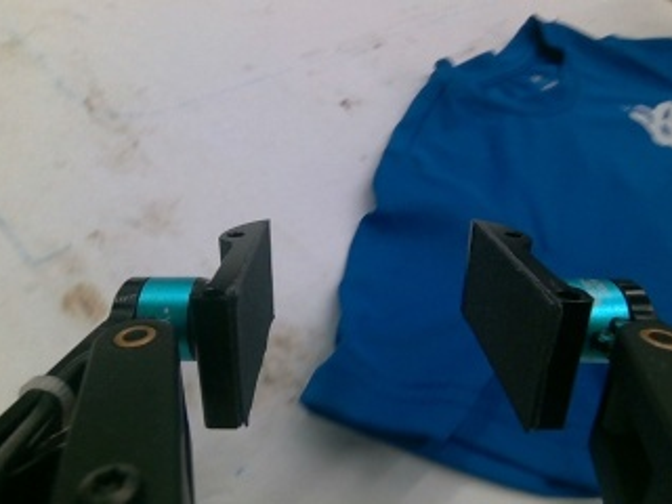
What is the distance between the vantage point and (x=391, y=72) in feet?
0.935

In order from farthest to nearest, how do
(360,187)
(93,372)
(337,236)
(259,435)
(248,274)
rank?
(360,187) → (337,236) → (259,435) → (248,274) → (93,372)

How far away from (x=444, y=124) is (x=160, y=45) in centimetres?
16.4

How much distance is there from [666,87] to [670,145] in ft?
0.275

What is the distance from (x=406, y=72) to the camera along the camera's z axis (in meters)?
0.289

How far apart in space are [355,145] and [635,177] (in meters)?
0.172

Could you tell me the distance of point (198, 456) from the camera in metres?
0.130

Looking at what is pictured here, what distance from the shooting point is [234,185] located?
0.197 m

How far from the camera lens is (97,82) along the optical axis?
0.218 meters

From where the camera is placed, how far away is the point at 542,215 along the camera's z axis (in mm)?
230

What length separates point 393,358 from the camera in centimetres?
16.4

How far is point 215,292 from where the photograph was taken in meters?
0.078

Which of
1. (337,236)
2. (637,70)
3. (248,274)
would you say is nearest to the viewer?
(248,274)

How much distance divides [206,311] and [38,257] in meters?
0.114

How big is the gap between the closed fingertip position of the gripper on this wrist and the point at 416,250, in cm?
8.9

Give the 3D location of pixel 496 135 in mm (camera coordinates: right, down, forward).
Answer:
(93, -67, 264)

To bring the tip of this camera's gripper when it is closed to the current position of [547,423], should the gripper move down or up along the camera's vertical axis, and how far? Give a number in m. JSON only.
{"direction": "down", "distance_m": 0.029}

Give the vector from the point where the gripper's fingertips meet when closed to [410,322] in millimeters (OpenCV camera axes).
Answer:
(20, 25, 64)

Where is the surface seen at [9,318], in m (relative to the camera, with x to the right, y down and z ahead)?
(-0.103, 0.021, 0.141)

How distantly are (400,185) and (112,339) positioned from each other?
16.3 centimetres

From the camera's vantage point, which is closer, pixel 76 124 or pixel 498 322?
pixel 498 322

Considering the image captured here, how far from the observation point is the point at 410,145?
23.7cm

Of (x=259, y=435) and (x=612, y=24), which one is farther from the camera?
(x=612, y=24)

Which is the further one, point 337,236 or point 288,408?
point 337,236

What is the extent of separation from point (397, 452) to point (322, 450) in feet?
0.080

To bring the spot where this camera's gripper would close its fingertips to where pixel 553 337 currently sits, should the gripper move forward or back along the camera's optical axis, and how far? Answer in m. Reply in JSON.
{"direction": "back", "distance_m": 0.035}

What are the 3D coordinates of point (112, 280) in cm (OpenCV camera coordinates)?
(-7.8, 1.0, 15.7)
